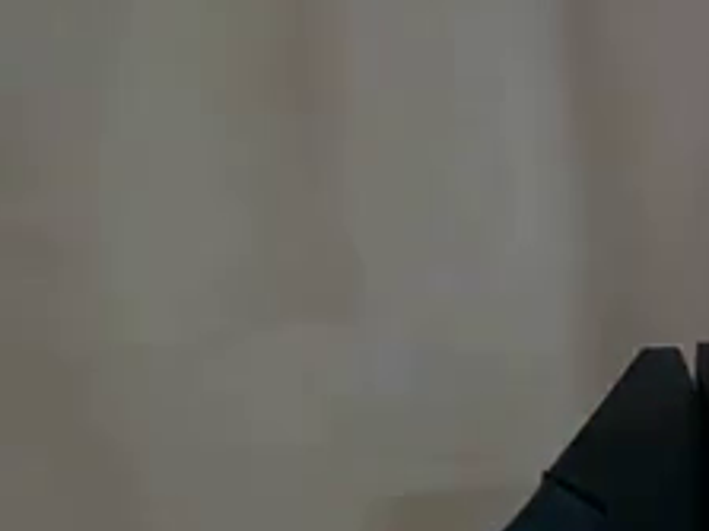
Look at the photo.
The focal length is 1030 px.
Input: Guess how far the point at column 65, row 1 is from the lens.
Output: about 225 mm
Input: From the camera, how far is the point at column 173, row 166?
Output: about 217 mm
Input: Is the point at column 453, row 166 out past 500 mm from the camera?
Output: no
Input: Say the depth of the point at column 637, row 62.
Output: about 200 mm
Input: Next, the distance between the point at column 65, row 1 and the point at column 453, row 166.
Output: about 88 mm
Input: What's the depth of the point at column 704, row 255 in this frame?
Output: about 194 mm
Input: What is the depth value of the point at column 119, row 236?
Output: about 218 mm
